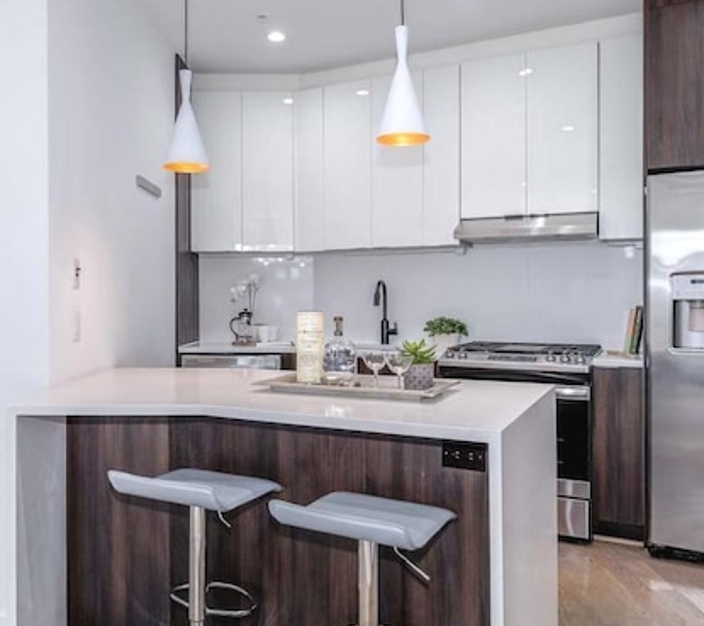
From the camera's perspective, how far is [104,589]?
2.51 meters

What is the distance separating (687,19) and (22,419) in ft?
10.6

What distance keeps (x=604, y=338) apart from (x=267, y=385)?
2.34m

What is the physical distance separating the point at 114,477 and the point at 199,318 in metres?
2.91

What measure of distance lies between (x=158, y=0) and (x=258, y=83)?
1.07 metres

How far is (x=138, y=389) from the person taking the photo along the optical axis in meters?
2.40

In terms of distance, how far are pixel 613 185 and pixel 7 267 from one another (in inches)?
113

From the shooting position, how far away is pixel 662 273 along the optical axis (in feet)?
10.0

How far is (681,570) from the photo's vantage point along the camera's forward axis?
9.67 feet

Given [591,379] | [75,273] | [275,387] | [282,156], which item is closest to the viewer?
[275,387]

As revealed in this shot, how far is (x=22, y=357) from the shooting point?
250 centimetres

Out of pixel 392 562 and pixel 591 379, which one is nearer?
pixel 392 562

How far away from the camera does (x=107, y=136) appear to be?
3.06m

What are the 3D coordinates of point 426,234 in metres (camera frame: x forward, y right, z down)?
(4.07, 0.46, -0.47)

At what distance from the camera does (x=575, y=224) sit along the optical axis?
3.54m

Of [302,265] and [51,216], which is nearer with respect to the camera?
[51,216]

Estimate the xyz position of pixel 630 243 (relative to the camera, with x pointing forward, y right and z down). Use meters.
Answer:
(3.71, 1.59, -0.40)

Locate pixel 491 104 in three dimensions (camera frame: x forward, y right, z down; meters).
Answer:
(3.85, 0.81, -1.21)

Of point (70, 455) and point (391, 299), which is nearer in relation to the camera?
point (70, 455)

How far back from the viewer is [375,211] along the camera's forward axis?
13.9ft

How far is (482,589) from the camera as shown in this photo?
1833mm

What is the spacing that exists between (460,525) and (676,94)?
236cm

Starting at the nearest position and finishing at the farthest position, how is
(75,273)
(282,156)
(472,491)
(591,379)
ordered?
(472,491)
(75,273)
(591,379)
(282,156)
